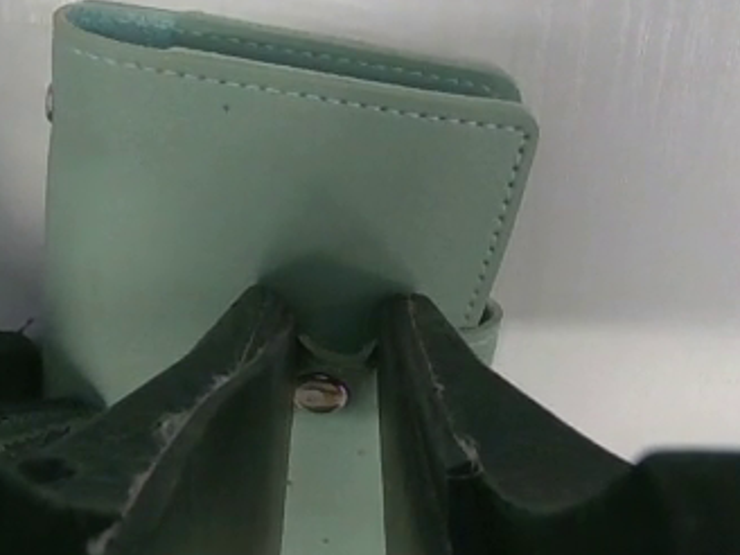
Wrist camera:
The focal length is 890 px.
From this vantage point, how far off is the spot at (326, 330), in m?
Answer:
It's roughly 0.15 m from the lens.
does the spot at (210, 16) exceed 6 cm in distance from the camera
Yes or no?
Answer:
yes
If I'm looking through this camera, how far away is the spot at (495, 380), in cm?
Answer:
The depth is 10 cm.
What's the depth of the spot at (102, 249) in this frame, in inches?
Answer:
Close to 6 in.
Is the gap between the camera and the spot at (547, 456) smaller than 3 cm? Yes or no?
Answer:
no
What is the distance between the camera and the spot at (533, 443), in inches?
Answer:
The depth is 3 in.
